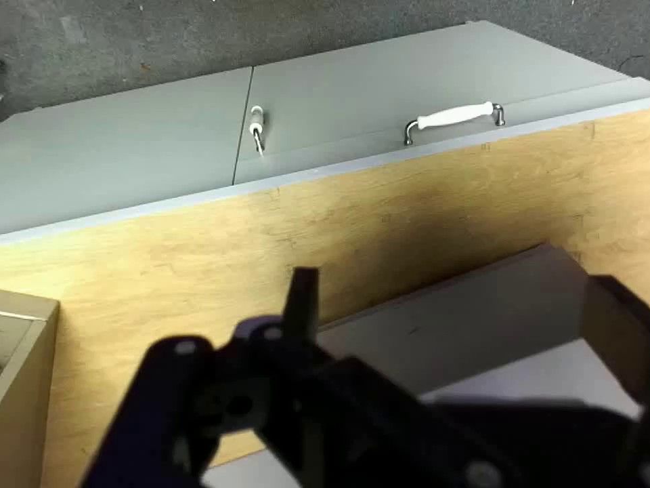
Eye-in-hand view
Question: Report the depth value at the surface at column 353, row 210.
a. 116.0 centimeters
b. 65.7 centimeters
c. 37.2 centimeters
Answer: b

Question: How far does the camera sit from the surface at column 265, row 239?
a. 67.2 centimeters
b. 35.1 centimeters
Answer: a

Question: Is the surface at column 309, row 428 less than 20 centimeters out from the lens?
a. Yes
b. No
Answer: a

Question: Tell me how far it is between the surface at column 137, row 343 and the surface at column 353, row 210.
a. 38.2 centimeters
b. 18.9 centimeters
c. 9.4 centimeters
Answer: a

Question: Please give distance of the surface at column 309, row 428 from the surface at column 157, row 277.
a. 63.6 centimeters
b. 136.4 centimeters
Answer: a

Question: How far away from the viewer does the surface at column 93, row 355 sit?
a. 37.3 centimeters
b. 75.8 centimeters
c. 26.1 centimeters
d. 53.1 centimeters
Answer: b

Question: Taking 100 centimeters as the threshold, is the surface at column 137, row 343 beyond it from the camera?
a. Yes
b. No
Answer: b

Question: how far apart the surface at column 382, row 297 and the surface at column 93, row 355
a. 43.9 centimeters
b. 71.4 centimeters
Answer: a

